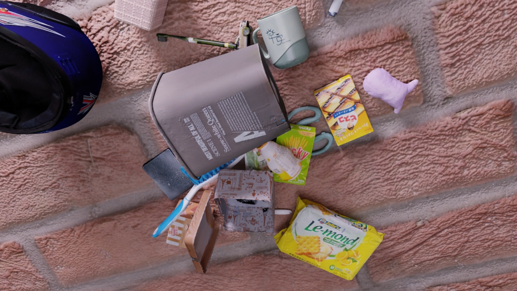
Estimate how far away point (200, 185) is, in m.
0.85
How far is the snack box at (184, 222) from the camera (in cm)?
96.1
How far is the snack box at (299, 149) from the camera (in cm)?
87.1
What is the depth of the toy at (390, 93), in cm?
79.9
